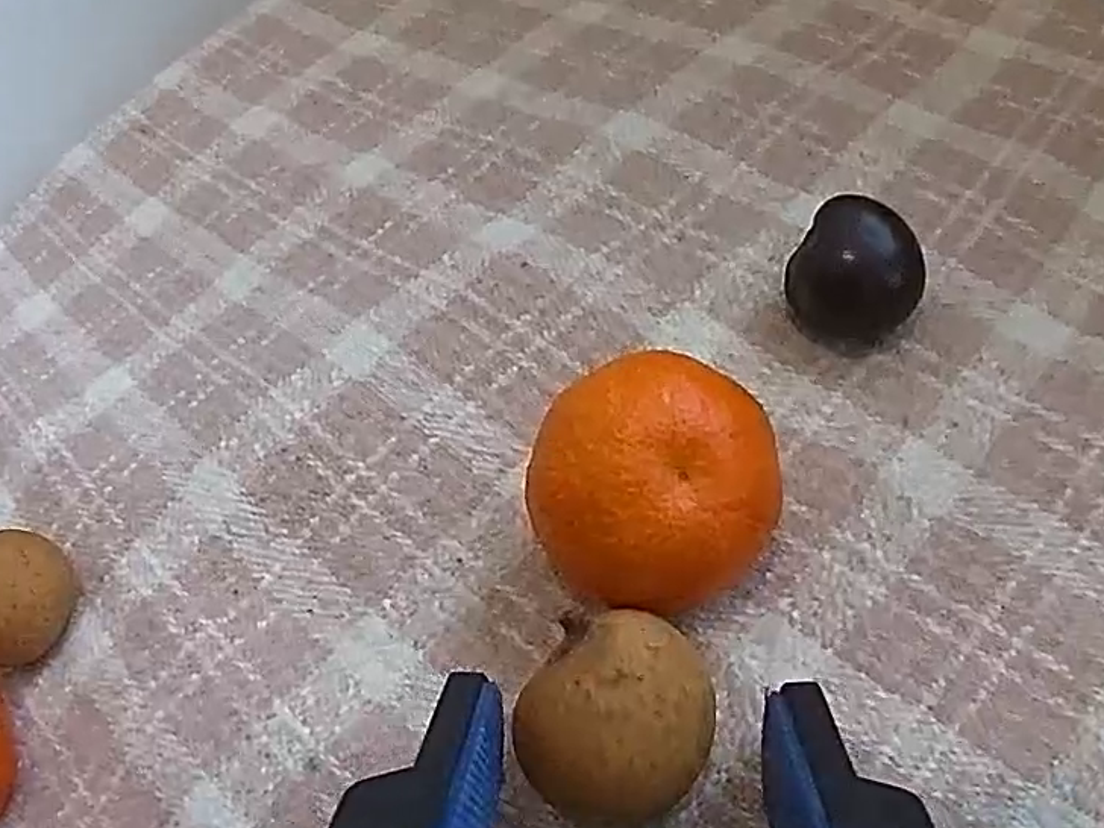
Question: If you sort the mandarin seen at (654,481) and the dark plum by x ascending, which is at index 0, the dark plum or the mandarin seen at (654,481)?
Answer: the mandarin

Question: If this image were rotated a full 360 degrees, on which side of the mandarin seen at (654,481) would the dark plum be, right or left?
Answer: right

